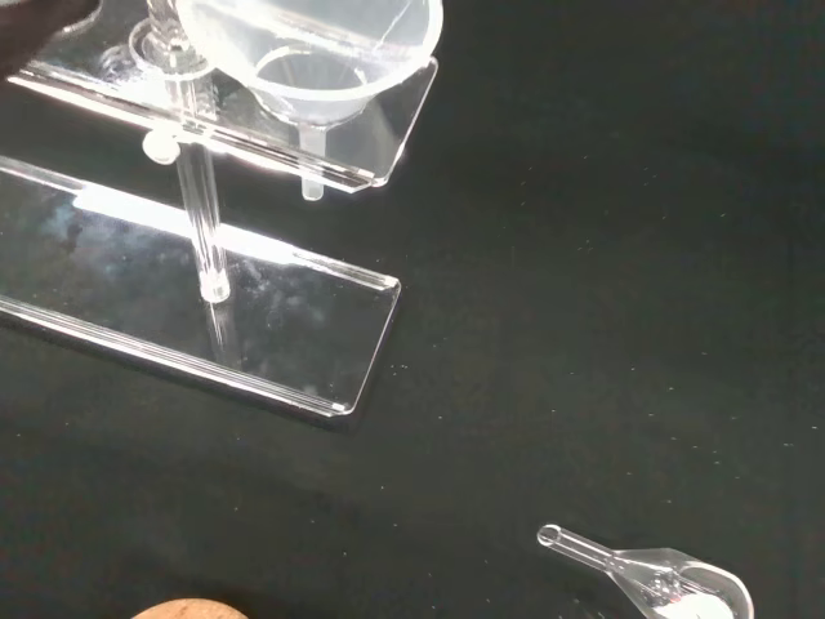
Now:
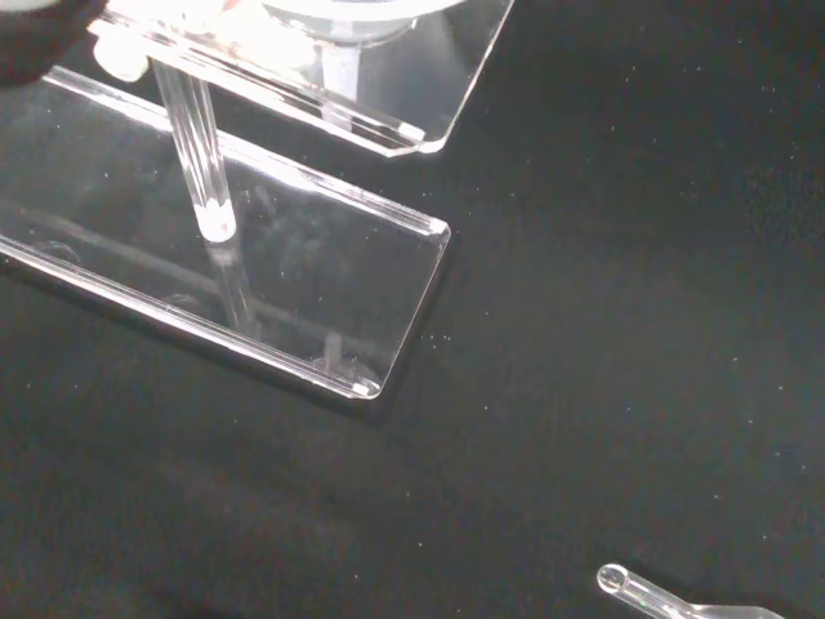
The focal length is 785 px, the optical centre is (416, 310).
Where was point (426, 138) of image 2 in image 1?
[375, 176]
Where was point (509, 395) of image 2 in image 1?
[457, 405]
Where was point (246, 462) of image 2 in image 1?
[249, 470]
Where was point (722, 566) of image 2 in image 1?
[635, 524]
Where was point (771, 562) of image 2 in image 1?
[674, 519]
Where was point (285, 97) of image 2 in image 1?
[280, 161]
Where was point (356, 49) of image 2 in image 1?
[323, 128]
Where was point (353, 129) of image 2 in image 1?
[326, 177]
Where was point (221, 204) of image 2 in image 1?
[218, 271]
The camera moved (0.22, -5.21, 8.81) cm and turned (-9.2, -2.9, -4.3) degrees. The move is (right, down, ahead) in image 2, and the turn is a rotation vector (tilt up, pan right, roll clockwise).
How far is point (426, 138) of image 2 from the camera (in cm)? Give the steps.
Same point in image 1: (375, 176)
Lens distortion: small
Without the rotation = (375, 176) rotated by (9.2, 2.9, 4.3) degrees = (429, 40)
Parallax in y = 40 - 138 = -98 px
Pixels from centre = 40 - 310 = -270 px
Depth = (focal length * move down - pixels from centre * move ahead) / parallax = (785 * (-5.21) - (-270) * 8.81) / (-98) = (-4089.85 - (-2378.7)) / (-98) = -1711.15 / (-98) = 17.5 cm
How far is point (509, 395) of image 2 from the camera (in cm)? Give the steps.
Same point in image 1: (457, 405)
Lens distortion: small
Without the rotation = (457, 405) rotated by (9.2, 2.9, 4.3) degrees = (494, 283)
Parallax in y = 283 - 395 = -112 px
Pixels from centre = 283 - 310 = -27 px
Depth = (focal length * move down - pixels from centre * move ahead) / parallax = (785 * (-5.21) - (-27) * 8.81) / (-112) = (-4089.85 - (-237.87)) / (-112) = -3851.98 / (-112) = 34.4 cm
